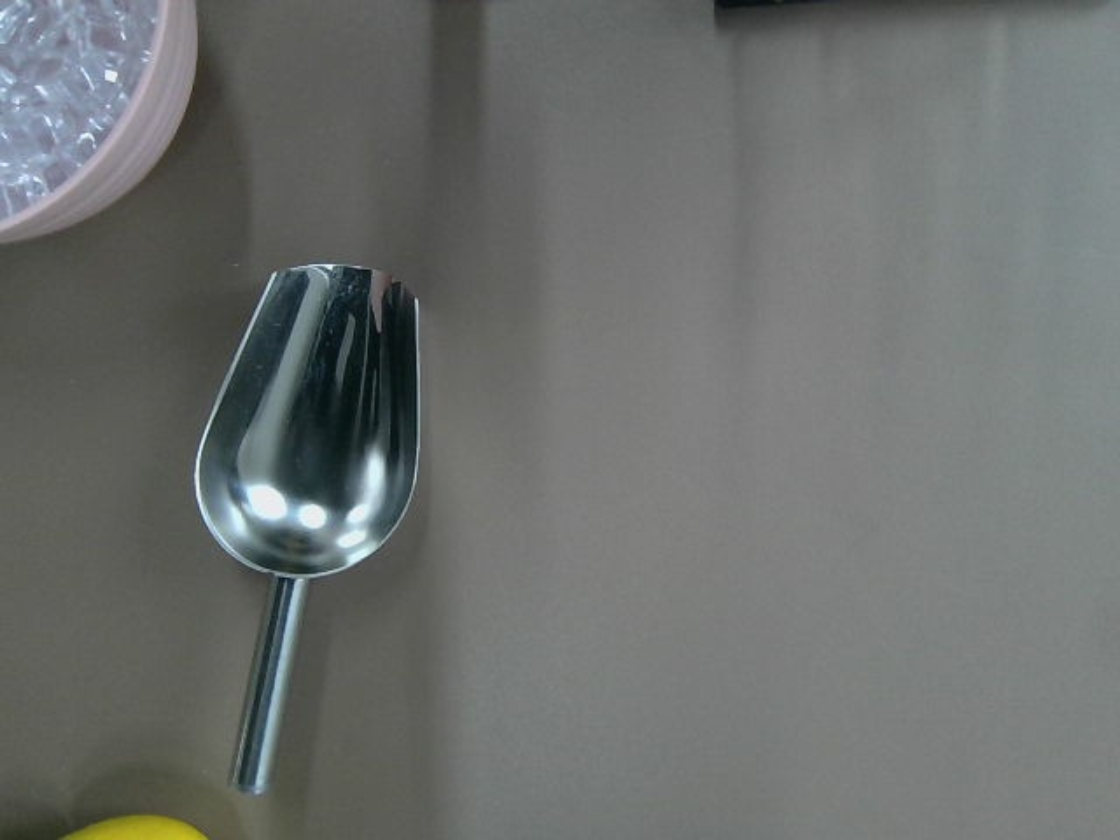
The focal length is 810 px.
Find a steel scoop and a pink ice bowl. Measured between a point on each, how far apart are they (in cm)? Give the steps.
Steel scoop: at (315, 436), depth: about 36.8 cm
Pink ice bowl: at (88, 107), depth: about 34.6 cm
Offset across the image: about 16.8 cm
Depth offset = 36.8 - 34.6 = 2.2 cm
Total distance = sqrt(offset across the image^2 + depth offset^2) = sqrt(16.8^2 + 2.2^2) = 16.9 cm
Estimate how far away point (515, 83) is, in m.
0.39
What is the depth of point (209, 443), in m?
0.36
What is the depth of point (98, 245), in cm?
39.6
